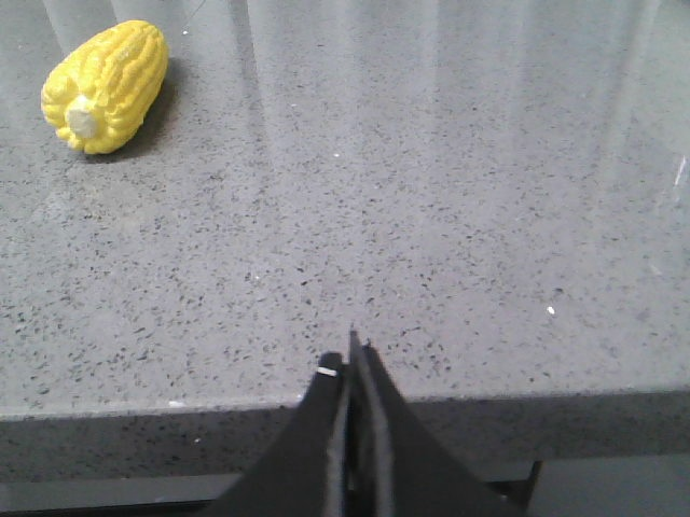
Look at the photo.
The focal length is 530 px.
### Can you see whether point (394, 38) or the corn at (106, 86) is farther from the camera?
The more distant is point (394, 38).

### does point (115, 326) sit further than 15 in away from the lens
no

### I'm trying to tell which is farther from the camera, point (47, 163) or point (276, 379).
Point (47, 163) sits farther back.

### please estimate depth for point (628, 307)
Looks like 7.6 in.

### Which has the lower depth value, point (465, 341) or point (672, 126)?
The nearer one is point (465, 341).

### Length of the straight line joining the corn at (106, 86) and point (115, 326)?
It's about 5.9 in.

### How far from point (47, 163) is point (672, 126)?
Somewhere around 14.0 in.

